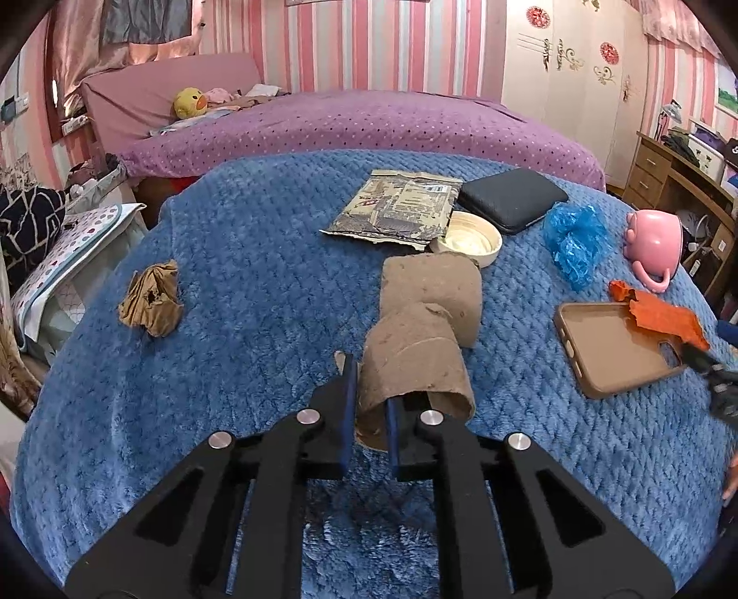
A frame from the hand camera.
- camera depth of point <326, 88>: 2239 millimeters
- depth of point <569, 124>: 1648 millimeters
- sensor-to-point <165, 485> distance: 43 millimeters
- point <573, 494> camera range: 40 millimeters
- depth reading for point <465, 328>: 144 millimeters
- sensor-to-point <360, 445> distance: 116 millimeters
